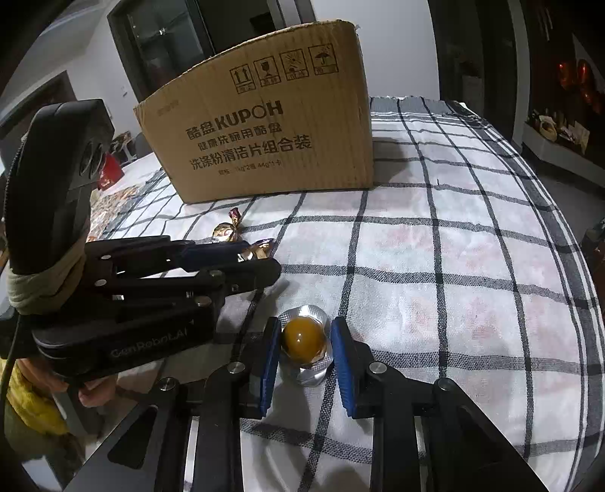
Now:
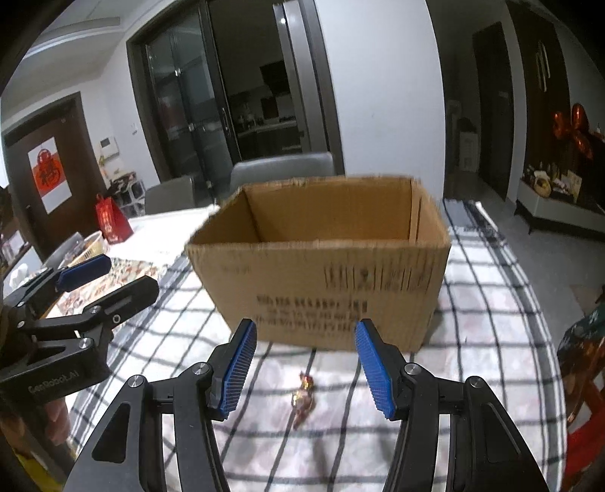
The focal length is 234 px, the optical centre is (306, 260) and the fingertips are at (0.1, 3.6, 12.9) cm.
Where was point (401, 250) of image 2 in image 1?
[291, 32]
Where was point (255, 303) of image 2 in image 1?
[188, 143]
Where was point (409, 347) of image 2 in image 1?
[353, 168]
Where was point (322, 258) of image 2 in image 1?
[226, 62]
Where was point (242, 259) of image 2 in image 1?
[170, 93]
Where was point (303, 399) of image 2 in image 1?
[227, 234]
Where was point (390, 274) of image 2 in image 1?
[290, 60]
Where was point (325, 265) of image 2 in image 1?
[230, 69]
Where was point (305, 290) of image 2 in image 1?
[221, 105]
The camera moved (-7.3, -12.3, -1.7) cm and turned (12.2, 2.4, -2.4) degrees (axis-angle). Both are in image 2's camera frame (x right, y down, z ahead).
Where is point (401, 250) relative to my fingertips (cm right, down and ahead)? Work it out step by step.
Same point in image 1: (291, 32)
Lens distortion: too large to triangulate
Depth by eye ~ 14.8 cm
Right of the camera ~ 6.4 cm
Down from the camera ~ -0.7 cm
From the fingertips = (right, down, depth) - fingertips = (6.4, -0.7, 14.8) - (0.1, 3.6, 12.9) = (6.3, -4.3, 1.9) cm
Between the fingers? no
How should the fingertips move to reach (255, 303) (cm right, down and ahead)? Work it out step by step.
Same point in image 1: (188, 143)
Lens distortion: too large to triangulate
Depth by eye ~ 22.4 cm
Right of the camera = (x - centre x) * depth / focal length = (255 - 306) * 22.4 / 234 = -4.9 cm
Down from the camera = (y - centre y) * depth / focal length = (303 - 260) * 22.4 / 234 = 4.1 cm
From the fingertips = (right, down, depth) - fingertips = (-4.9, 4.1, 22.4) - (0.1, 3.6, 12.9) = (-5.0, 0.5, 9.5) cm
Between the fingers? no
